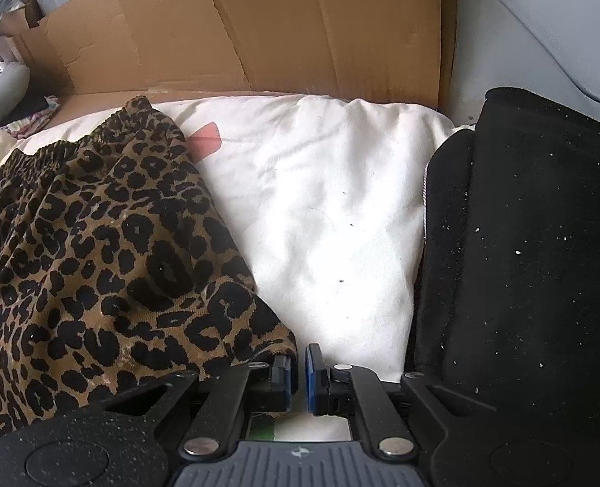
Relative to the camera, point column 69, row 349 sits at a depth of 15.7 cm.
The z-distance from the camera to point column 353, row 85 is 30.8 cm.
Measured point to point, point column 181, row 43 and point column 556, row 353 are 46.7 cm apart.
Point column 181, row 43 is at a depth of 34.9 cm.
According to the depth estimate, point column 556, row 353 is 11.3 cm from the camera.
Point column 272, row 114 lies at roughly 29.2 cm from the camera.
